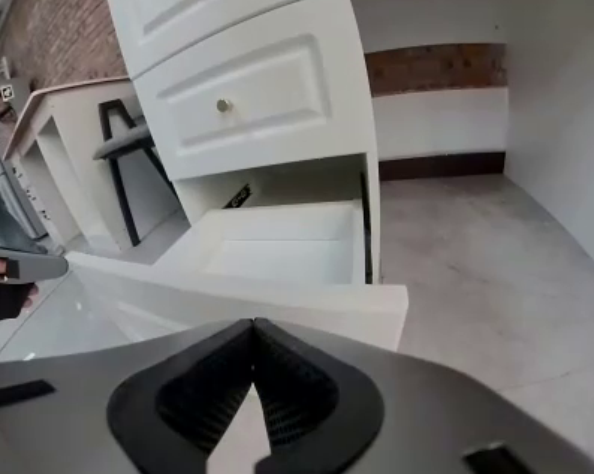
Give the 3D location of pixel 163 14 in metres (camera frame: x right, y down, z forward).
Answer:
(-0.194, -0.348, 0.210)

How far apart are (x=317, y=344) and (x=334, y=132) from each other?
277mm

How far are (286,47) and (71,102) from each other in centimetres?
91.8

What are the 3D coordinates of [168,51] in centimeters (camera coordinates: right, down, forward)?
(-19.6, -29.6, 24.9)

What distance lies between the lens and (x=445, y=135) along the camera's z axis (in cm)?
75.8

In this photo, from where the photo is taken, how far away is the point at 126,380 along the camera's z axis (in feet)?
0.16

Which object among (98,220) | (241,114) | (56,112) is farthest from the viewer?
(98,220)

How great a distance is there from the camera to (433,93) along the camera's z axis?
687 millimetres

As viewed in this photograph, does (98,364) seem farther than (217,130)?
No

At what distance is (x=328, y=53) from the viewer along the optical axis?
23.1 cm

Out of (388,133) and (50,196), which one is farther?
(50,196)

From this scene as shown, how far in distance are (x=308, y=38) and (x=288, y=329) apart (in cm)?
31.7

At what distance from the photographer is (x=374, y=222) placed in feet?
1.21

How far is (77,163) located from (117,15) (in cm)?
65.8

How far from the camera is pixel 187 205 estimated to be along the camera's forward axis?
17.95 inches

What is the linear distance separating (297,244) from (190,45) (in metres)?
0.40

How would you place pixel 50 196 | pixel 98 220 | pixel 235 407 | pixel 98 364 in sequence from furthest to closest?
1. pixel 50 196
2. pixel 98 220
3. pixel 235 407
4. pixel 98 364

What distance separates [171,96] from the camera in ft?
0.98

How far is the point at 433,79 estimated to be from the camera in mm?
661

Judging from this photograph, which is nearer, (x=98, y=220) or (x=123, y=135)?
(x=123, y=135)

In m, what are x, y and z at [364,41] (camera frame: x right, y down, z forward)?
(0.267, -0.666, 0.618)

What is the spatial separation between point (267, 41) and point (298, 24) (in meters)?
0.05

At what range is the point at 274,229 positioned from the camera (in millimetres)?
455
